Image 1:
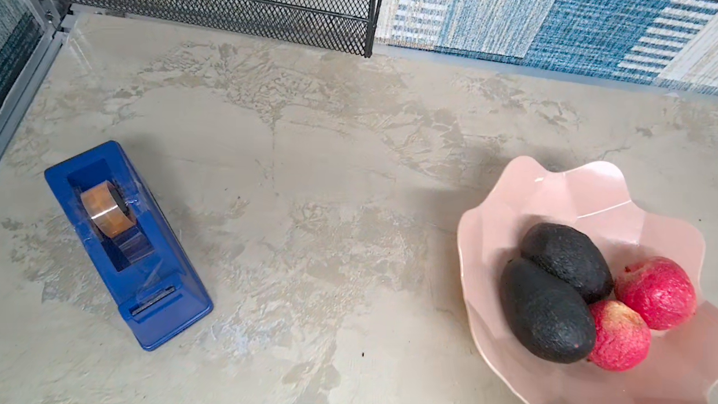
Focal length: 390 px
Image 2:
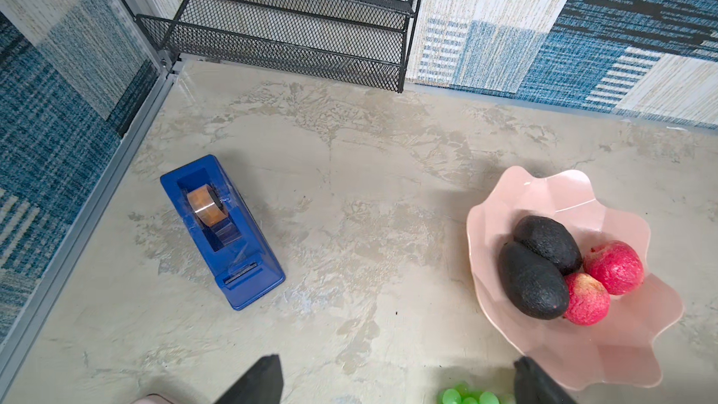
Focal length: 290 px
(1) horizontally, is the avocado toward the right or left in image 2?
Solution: right
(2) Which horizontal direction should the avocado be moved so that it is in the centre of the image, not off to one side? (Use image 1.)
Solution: left
